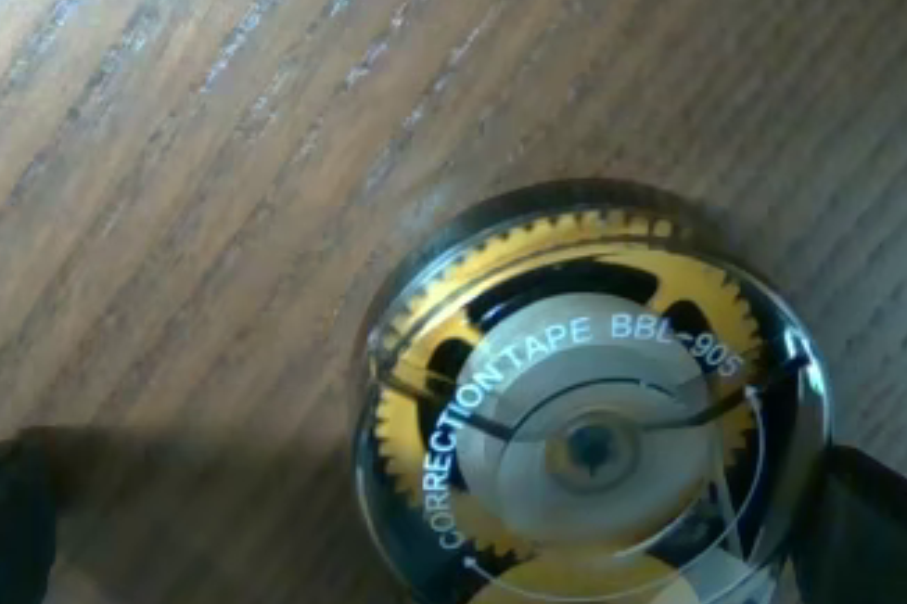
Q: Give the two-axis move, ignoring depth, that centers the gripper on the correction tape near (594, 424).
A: Right: 1.9 cm / up: 1.0 cm
